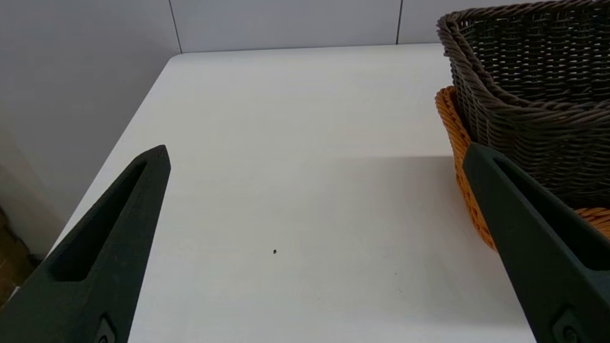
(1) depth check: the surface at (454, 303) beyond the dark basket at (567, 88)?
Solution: Nope
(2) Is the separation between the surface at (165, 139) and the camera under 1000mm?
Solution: Yep
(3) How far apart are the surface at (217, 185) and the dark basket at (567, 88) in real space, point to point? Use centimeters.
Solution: That's roughly 38.7cm.
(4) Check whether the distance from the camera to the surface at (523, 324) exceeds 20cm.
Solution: Yep
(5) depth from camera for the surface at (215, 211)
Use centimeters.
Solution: About 40.8cm.
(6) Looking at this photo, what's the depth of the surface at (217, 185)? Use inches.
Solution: I'd estimate 17.3in.
